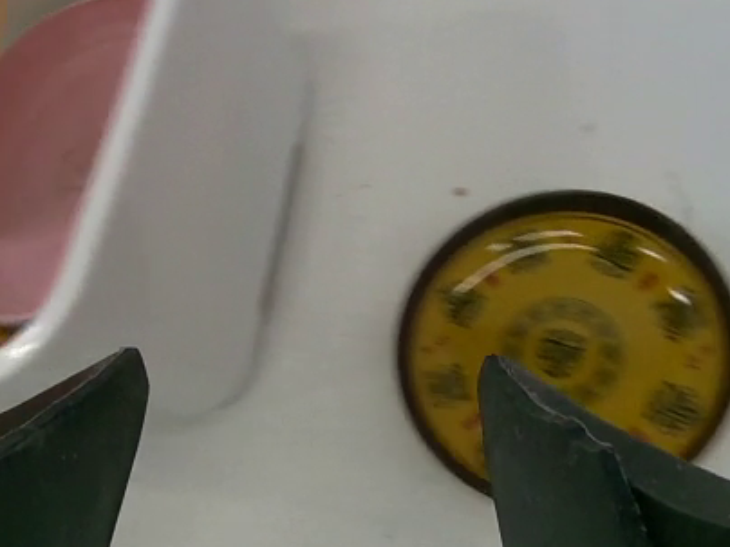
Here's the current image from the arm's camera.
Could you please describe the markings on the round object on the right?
It has dark, stamp-like motifs arranged in a ring around a central one, with small reddish marks between them.
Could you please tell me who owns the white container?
Sorry, the photo can't show that.
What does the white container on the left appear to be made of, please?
It appears to be made of smooth plastic.
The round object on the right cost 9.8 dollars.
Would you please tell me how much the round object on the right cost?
9.8 dollars.
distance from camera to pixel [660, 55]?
~14.8 inches
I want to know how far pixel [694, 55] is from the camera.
~14.5 inches
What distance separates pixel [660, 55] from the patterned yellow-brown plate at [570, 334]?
~6.3 inches
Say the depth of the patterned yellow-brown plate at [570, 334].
~13.0 inches
